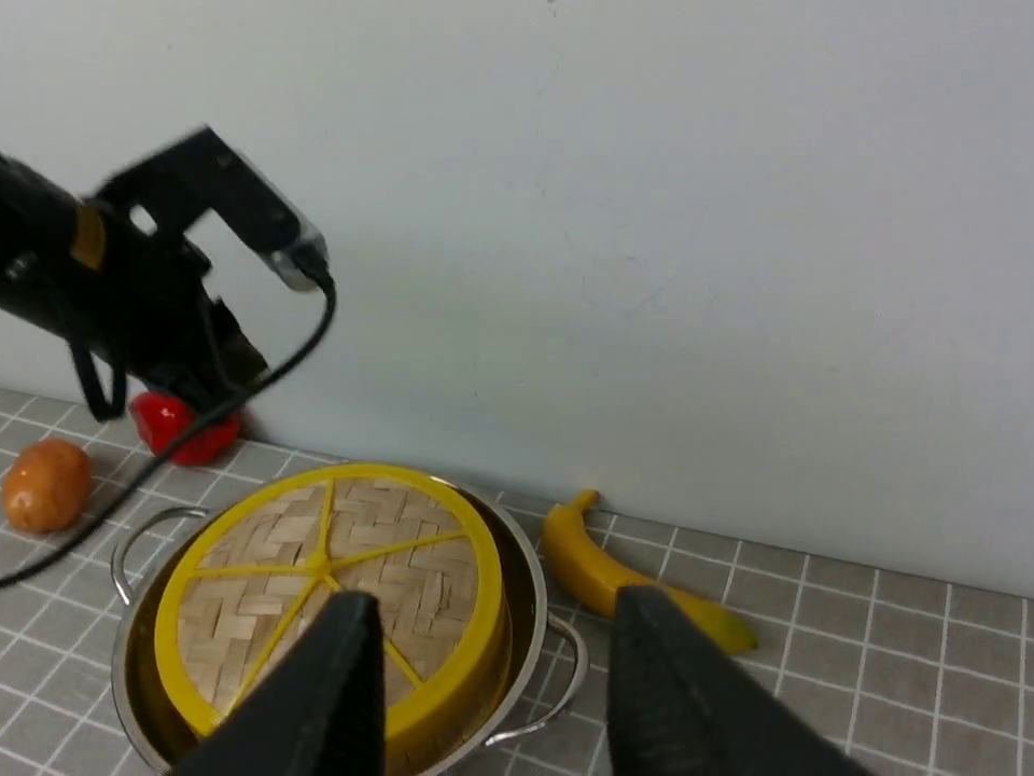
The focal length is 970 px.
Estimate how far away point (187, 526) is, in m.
0.799
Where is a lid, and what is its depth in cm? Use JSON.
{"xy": [360, 526], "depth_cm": 64.9}
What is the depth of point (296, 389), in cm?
81.6
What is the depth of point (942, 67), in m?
0.479
